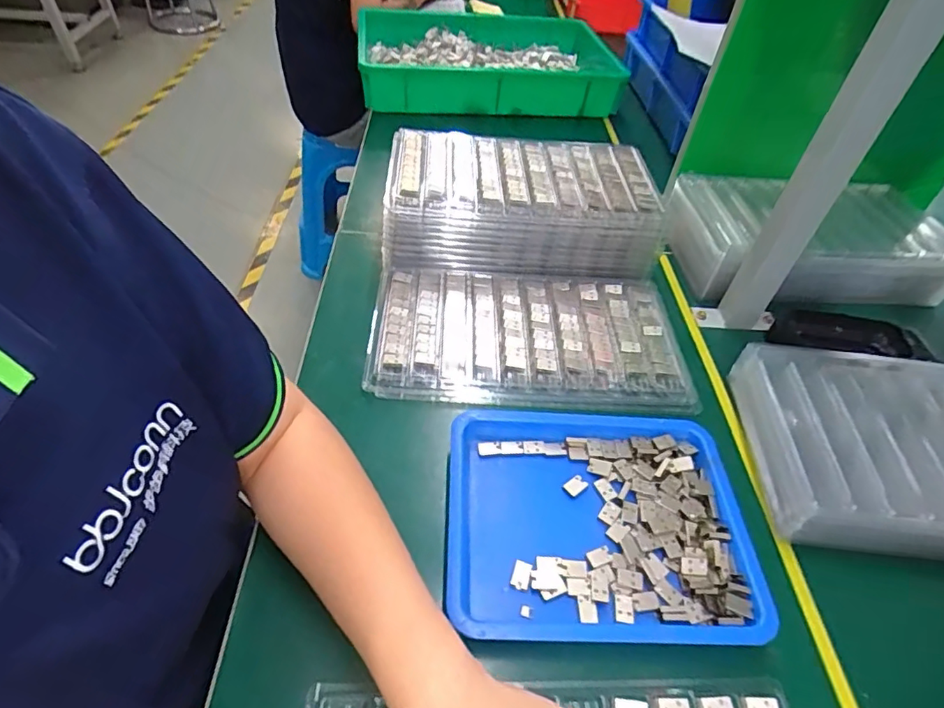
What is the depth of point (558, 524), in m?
0.387
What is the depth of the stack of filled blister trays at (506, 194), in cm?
61.9
